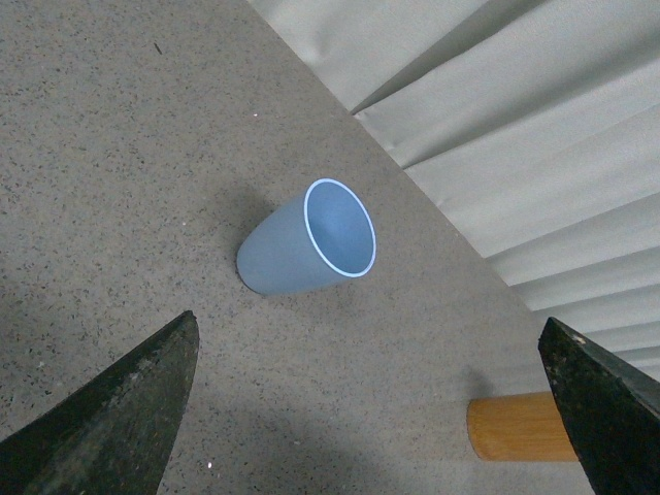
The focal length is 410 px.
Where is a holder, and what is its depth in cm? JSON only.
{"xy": [517, 426], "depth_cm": 49.2}
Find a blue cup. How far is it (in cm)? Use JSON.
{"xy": [308, 240], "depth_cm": 28.3}
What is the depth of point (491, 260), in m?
0.795
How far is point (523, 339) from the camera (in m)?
0.801
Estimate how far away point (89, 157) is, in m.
0.296
